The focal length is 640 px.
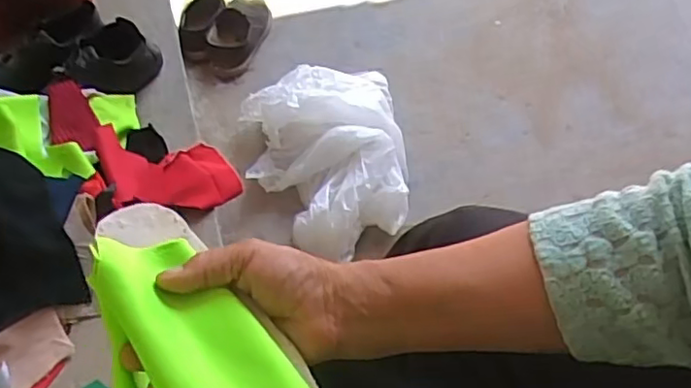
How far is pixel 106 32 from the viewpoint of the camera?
106.0 centimetres

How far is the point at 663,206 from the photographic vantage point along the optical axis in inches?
14.23

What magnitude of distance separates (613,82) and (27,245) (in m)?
1.072

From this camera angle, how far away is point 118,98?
0.990 metres

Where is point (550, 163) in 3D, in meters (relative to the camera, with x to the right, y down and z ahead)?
(0.357, -0.054, 1.138)

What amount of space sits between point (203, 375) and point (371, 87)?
0.849 m

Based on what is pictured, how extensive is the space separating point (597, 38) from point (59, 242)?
1128mm

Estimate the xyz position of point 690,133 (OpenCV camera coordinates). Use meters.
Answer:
(0.604, -0.107, 1.159)

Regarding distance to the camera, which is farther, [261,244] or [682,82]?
[682,82]

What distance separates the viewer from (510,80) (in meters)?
1.258

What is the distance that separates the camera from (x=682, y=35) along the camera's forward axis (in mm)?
1353

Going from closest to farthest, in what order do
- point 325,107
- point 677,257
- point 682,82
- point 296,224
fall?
point 677,257 → point 296,224 → point 325,107 → point 682,82

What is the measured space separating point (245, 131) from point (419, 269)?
807mm

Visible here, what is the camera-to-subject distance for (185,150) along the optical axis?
96.2 cm

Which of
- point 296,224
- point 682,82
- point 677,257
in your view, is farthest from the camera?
point 682,82

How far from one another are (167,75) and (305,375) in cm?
83.1

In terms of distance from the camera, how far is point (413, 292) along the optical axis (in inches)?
14.98

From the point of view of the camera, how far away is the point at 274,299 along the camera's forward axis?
377mm

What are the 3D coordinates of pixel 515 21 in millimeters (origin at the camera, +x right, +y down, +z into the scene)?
(374, -380, 1423)

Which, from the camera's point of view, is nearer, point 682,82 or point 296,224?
point 296,224

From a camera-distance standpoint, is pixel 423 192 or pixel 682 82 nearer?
pixel 423 192

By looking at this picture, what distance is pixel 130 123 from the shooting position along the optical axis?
0.983 meters

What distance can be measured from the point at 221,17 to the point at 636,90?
820 millimetres
